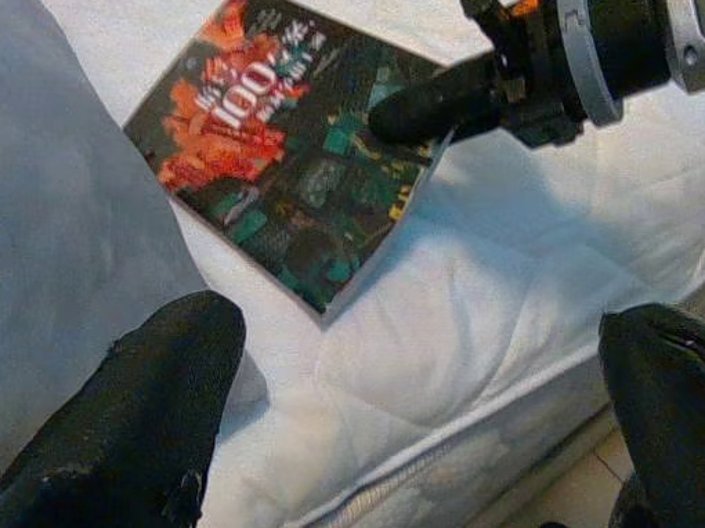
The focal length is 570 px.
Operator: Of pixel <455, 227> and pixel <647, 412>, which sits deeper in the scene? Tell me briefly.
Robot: Pixel <455, 227> is further away.
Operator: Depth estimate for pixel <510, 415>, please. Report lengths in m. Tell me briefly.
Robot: The depth is 0.372 meters.
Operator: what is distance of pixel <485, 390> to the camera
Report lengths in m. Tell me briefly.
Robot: Close to 0.354 meters.
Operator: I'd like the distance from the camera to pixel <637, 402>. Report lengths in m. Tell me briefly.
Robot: 0.084 meters, roughly.
